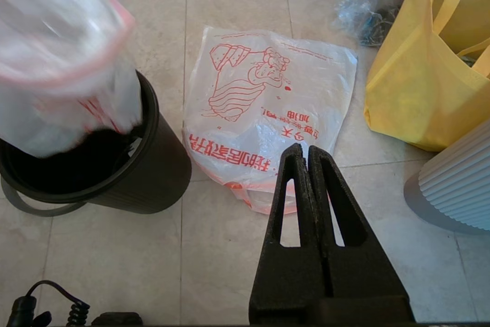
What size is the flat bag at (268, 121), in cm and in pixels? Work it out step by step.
True size ≈ 36.4 cm
Endpoints: (183, 101), (337, 138)
Size in the image = √((337 - 183)² + (138 - 101)²) = 158 px
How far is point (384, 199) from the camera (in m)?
0.646
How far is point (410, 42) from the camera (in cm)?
51.9
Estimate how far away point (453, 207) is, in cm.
50.7
